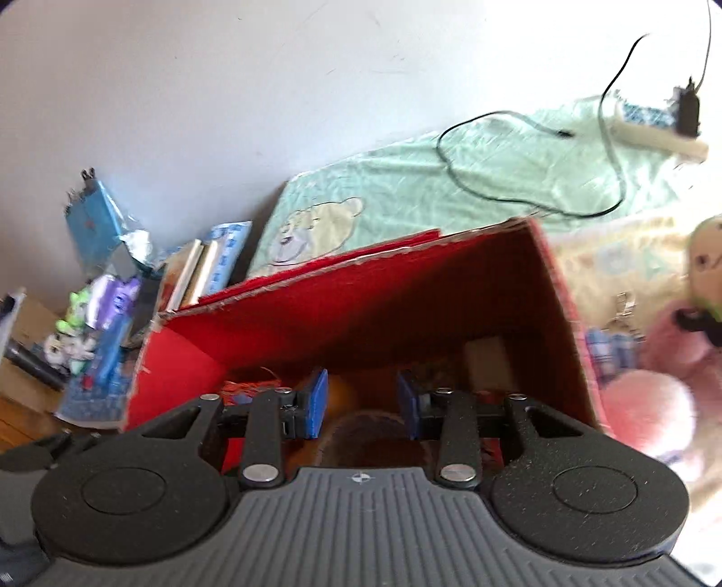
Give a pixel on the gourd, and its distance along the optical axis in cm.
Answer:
(340,395), 23.7 cm

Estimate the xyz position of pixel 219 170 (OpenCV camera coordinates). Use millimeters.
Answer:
(-289, -247, 613)

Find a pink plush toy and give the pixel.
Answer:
[668,361]

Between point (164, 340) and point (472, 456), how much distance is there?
27.2 centimetres

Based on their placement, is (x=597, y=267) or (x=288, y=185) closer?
(x=597, y=267)

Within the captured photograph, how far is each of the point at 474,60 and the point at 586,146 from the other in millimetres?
219

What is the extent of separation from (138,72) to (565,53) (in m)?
0.758

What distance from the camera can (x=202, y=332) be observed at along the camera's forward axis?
0.262 m

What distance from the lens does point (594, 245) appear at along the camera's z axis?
0.273 metres

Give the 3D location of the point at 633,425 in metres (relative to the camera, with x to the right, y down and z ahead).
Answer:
(0.145, 0.071, 0.127)

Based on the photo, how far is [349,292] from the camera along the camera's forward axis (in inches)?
8.50

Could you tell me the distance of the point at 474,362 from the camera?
22.7 centimetres

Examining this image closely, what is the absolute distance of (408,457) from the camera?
22.8 cm

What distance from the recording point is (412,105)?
0.497 metres

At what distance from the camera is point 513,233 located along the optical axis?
0.169 m

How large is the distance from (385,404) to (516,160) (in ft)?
1.170

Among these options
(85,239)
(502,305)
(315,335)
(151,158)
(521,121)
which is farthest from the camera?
(85,239)

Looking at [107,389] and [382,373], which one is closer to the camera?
[382,373]

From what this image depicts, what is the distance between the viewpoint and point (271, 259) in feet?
1.546
